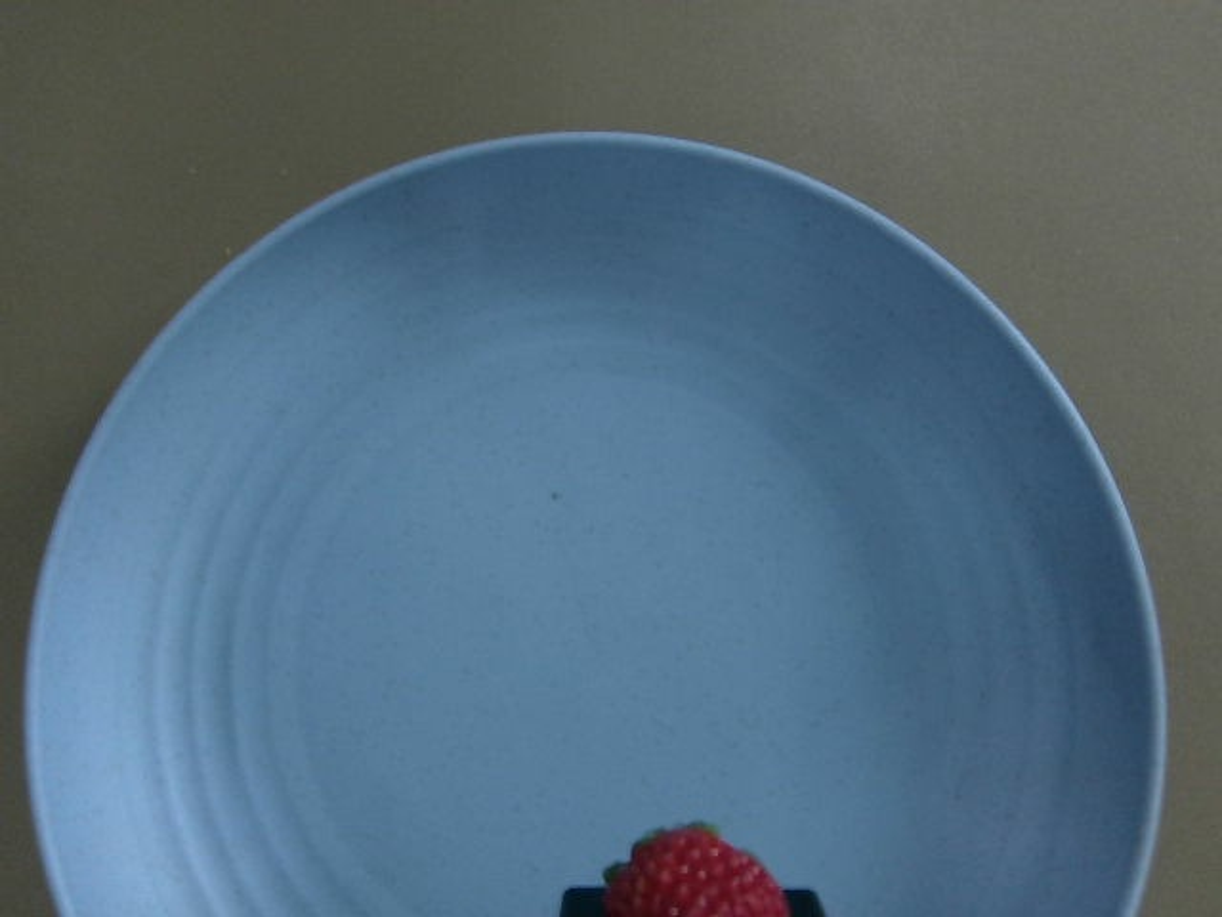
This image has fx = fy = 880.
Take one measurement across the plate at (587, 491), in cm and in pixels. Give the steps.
True size ≈ 21.4 cm
Opposite edges: (56, 525), (1129, 525)
Size in pixels = 1129 - 56 = 1073 px
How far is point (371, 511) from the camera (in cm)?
20.6
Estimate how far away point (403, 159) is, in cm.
22.0
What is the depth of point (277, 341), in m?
0.20
